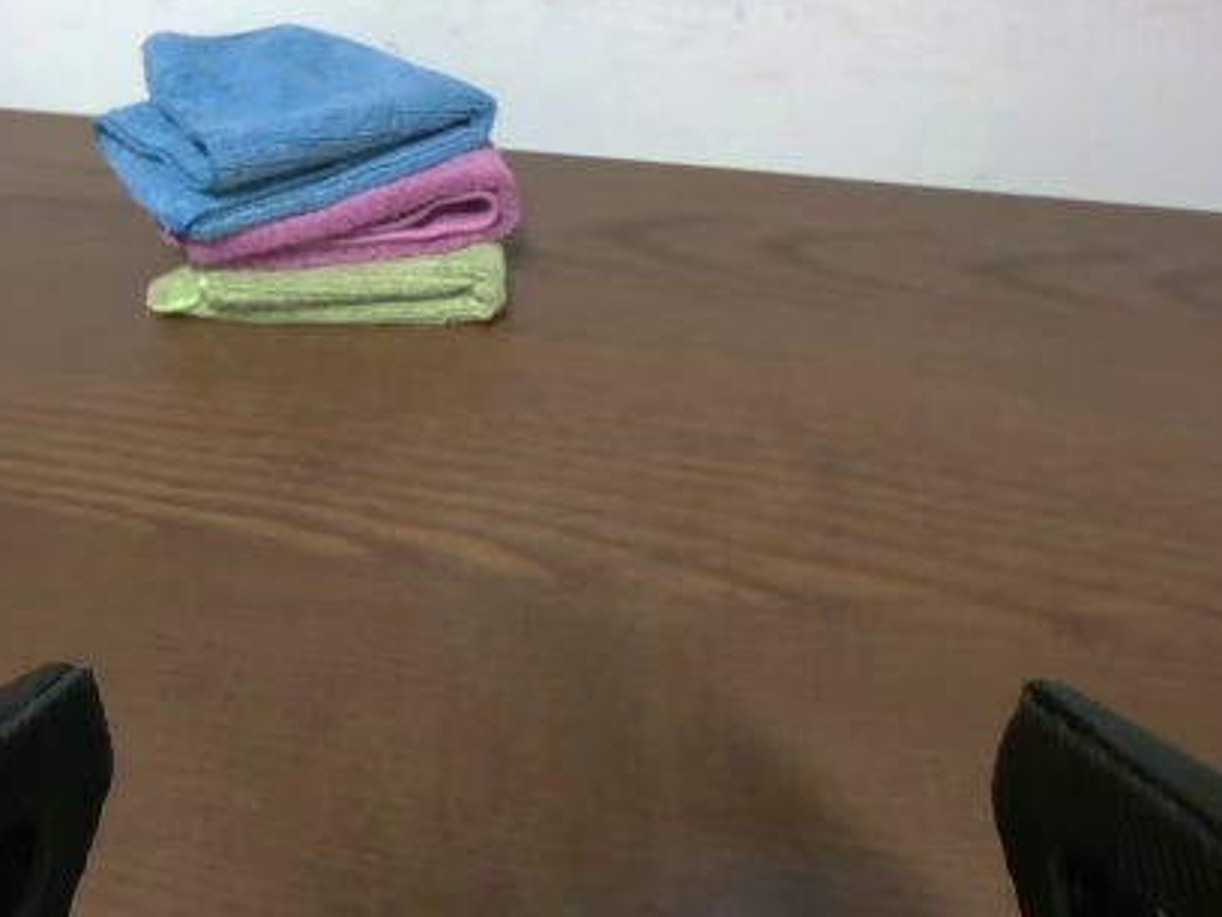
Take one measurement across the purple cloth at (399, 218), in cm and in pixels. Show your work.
Real size ≈ 13.2 cm
Edges: (229, 268), (514, 186)
Size in pixels = √((514 − 229)² + (268 − 186)²) = 297 px
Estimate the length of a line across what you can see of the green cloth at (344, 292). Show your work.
Real size ≈ 15.4 cm
Edges: (154, 308), (503, 280)
Size in pixels = √((503 − 154)² + (308 − 280)²) = 350 px
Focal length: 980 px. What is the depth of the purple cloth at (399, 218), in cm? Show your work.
Distance = focal length × real size ÷ size in pixels = 980 × 13.2 ÷ 297 = 43.6 cm
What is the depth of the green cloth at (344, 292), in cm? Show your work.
Distance = focal length × real size ÷ size in pixels = 980 × 15.4 ÷ 350 = 43.1 cm
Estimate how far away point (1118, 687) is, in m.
0.290
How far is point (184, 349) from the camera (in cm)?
41.7
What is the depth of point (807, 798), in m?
0.257
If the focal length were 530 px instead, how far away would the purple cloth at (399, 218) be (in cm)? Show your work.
Distance = focal length × real size ÷ size in pixels = 530 × 13.2 ÷ 297 = 23.6 cm
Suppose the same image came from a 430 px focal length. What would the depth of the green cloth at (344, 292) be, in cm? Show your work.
Distance = focal length × real size ÷ size in pixels = 430 × 15.4 ÷ 350 = 18.9 cm
